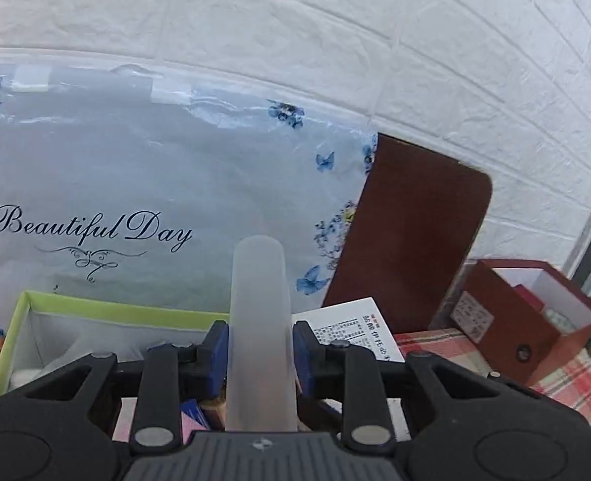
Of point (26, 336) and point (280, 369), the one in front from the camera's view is point (280, 369).
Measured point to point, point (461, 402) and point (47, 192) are 29 cm apart.
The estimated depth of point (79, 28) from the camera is 20 cm.
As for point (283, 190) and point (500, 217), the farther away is point (500, 217).
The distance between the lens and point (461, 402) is 7 cm.
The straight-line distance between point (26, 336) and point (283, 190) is 24 cm.
